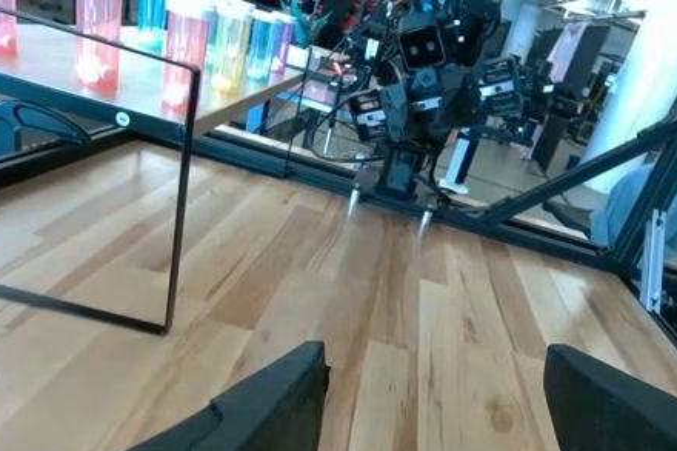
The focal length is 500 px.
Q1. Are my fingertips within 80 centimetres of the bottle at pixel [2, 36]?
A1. yep

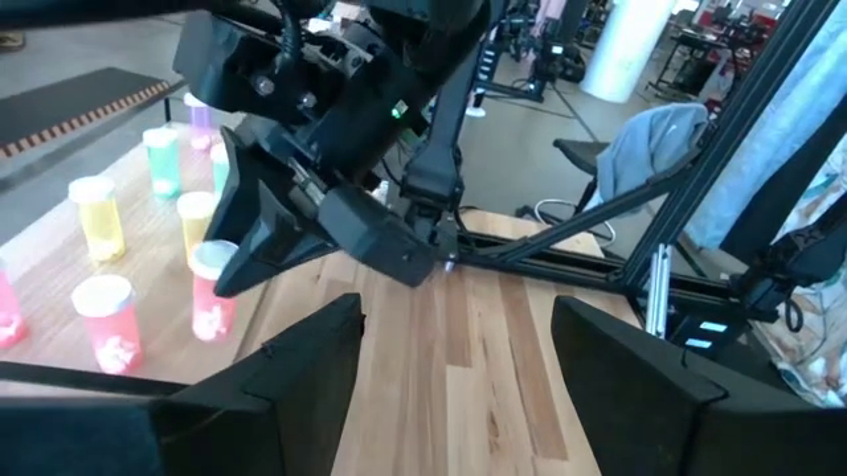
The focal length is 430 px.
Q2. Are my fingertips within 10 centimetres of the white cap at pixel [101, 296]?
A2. nope

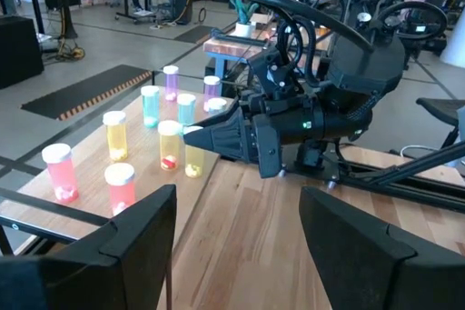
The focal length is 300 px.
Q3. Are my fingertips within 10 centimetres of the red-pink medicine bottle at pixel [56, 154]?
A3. nope

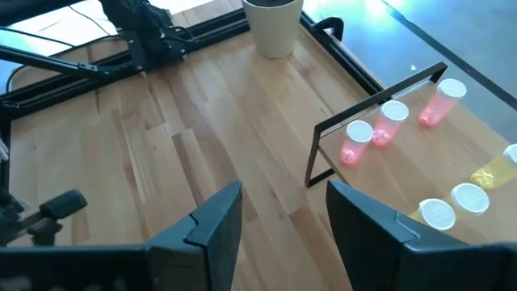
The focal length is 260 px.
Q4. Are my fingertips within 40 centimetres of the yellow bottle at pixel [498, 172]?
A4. yep

